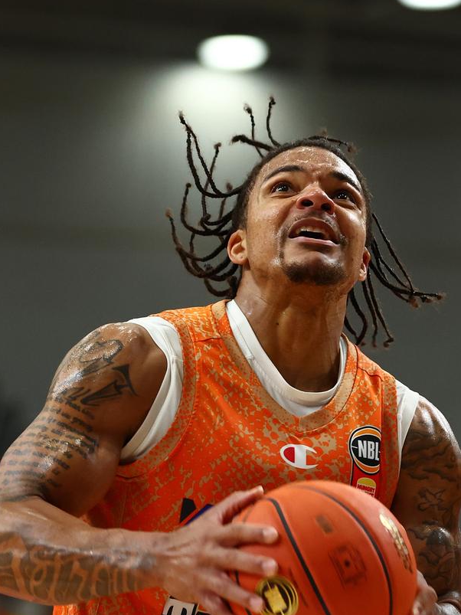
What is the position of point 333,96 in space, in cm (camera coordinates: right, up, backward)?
(94, 193, -2016)

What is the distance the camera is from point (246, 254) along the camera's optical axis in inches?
276

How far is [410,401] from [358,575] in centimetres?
218

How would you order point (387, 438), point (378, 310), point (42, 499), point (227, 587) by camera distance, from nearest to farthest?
point (227, 587) → point (42, 499) → point (387, 438) → point (378, 310)

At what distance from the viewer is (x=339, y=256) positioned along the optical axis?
6.41 m

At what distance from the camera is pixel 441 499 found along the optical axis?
6470 mm

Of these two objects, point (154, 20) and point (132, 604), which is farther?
point (154, 20)

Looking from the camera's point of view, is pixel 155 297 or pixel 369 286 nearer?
pixel 369 286

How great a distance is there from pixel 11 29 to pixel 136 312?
116 inches

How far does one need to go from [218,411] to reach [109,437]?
0.46m

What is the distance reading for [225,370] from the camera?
243 inches

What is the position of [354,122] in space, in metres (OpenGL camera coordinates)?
(1.13, 1.69, -20.12)

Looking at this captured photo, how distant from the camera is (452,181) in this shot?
65.9 feet

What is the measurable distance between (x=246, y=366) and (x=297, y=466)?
485 mm

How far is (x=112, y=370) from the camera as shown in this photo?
5.69 m

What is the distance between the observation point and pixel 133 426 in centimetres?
570

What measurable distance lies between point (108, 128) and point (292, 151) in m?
12.5

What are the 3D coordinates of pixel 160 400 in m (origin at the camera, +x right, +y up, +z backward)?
(-0.18, -0.25, -5.80)

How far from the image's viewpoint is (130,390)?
223 inches

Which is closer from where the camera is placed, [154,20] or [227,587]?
[227,587]

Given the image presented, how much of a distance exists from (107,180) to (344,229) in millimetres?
12957

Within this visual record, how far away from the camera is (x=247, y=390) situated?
6146 millimetres

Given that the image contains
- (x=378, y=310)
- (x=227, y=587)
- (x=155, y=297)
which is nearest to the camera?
(x=227, y=587)
